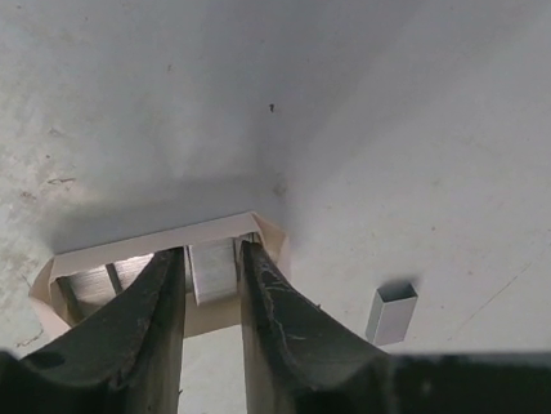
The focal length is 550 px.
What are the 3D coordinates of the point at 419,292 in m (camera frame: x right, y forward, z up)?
(0.049, 0.200, -0.029)

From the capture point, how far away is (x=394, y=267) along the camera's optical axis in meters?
0.19

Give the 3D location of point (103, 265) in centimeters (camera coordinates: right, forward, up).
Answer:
(-4.4, 13.8, -1.5)

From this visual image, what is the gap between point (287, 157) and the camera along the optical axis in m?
0.14

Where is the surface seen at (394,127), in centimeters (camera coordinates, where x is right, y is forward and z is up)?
(3.0, 14.4, 2.0)

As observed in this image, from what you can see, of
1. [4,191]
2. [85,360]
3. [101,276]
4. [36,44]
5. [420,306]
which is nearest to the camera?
[85,360]

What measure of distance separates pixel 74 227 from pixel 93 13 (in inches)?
2.23

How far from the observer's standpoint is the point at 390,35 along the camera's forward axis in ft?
0.41

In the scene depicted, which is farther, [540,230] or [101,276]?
[540,230]

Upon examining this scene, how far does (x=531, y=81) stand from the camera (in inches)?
5.80

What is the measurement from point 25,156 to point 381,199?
0.317 ft

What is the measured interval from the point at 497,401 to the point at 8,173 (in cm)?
11.4

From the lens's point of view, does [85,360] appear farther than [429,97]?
No

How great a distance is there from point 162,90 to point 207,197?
0.03 metres

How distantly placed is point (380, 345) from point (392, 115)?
103 mm

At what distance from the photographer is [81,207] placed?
132 millimetres

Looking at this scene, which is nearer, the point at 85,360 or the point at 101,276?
the point at 85,360

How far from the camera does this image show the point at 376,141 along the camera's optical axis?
0.15 meters

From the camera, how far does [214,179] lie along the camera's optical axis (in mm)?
139

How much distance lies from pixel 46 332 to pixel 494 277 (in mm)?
154

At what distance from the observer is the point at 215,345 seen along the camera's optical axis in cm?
18.9

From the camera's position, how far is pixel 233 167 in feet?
0.45

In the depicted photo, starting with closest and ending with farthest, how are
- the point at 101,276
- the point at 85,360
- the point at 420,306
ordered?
1. the point at 85,360
2. the point at 101,276
3. the point at 420,306
